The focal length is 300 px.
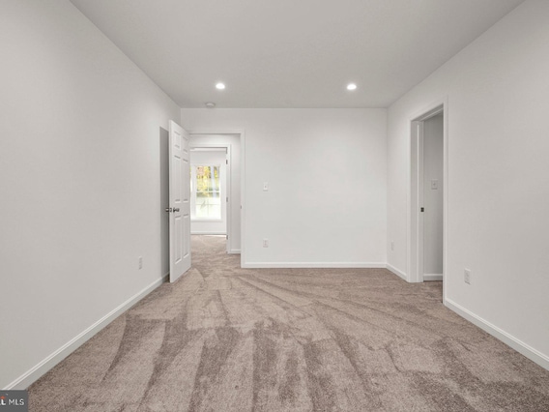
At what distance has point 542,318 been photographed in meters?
1.90

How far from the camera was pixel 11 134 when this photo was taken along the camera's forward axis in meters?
1.55

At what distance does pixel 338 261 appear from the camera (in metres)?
4.50

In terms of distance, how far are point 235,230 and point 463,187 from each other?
4009mm

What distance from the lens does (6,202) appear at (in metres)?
1.51

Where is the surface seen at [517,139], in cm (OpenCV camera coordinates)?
(169, -46, 210)

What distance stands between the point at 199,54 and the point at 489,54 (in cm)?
241

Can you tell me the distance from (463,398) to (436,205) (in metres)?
2.63

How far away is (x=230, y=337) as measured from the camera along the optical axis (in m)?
2.24

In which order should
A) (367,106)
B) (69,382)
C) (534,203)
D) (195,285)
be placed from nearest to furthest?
(69,382), (534,203), (195,285), (367,106)

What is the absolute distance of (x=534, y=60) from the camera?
1971 mm

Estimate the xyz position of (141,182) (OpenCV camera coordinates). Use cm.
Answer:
(-139, -25, 310)

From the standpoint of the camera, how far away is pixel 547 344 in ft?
6.11

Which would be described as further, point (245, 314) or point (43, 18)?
point (245, 314)

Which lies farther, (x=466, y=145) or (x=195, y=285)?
(x=195, y=285)

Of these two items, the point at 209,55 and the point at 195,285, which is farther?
the point at 195,285

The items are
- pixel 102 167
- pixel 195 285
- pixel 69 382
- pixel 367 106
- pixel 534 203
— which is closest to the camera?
pixel 69 382

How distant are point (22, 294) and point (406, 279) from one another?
3.75 m

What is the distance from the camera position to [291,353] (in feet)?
6.57

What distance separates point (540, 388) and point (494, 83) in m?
2.05

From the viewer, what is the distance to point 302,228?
4494mm

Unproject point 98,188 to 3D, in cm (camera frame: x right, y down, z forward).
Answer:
(-139, -14, 233)

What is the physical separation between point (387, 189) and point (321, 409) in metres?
3.56
